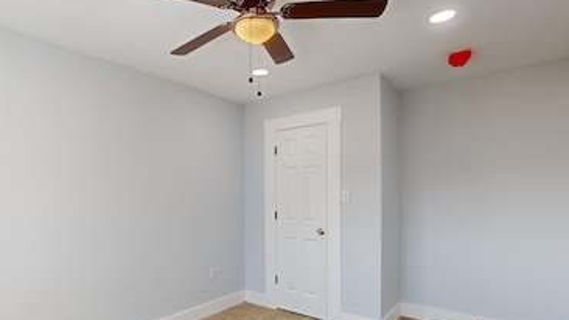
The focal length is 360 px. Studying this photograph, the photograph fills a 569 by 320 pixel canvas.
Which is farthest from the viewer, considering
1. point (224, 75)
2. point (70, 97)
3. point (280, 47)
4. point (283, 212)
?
point (283, 212)

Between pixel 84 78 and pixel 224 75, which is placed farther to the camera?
pixel 224 75

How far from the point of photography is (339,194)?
140 inches

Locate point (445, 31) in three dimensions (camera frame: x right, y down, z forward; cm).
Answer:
(100, -82, 269)

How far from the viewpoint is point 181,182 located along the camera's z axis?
3.34m

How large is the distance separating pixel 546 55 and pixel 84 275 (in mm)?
3943

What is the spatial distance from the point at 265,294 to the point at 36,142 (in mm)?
2772

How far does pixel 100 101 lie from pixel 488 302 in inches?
150

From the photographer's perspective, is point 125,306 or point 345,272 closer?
point 125,306

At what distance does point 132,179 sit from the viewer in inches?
113

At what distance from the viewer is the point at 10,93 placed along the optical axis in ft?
6.90

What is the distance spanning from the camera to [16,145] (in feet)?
6.89

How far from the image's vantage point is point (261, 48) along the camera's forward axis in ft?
9.09

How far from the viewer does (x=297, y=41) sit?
8.69ft

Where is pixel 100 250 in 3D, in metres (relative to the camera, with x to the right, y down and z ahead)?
(-1.47, 0.72, 2.55)

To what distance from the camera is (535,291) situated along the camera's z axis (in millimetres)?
3334

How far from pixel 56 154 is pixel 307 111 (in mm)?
2385

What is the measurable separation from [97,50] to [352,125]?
2.28m

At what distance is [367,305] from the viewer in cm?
331

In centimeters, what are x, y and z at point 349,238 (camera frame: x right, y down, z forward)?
(56, 76, 347)

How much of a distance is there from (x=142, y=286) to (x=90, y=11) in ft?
7.04

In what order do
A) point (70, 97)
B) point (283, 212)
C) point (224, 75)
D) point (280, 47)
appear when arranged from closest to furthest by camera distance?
point (280, 47) → point (70, 97) → point (224, 75) → point (283, 212)

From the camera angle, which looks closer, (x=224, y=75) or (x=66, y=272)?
(x=66, y=272)
